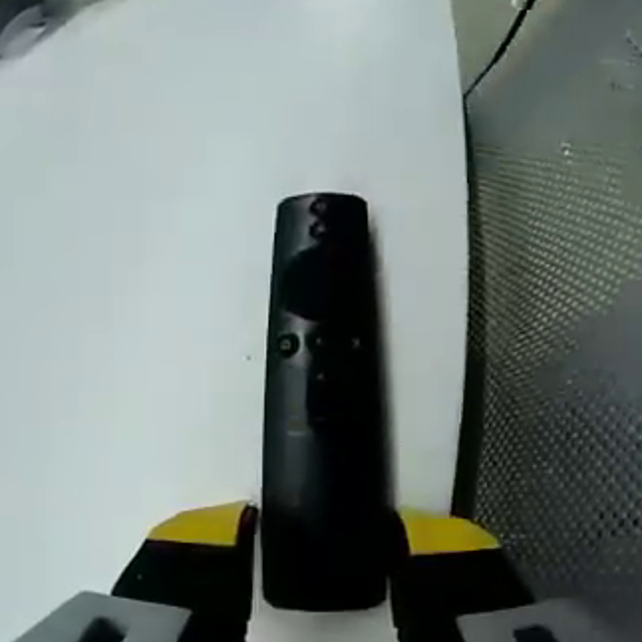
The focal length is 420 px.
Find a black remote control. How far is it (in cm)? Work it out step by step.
Location: (322, 384)
Opposite edges: (265, 402), (386, 402)
Size in pixels = 386 - 265 = 121 px
True size ≈ 3.8 cm
Distance from the camera = focal length · true size / size in pixels = 420 · 3.8 / 121 = 13.2 cm
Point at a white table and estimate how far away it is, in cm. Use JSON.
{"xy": [66, 285], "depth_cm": 16.5}
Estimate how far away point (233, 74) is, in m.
0.24
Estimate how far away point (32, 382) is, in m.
0.14
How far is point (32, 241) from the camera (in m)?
0.18
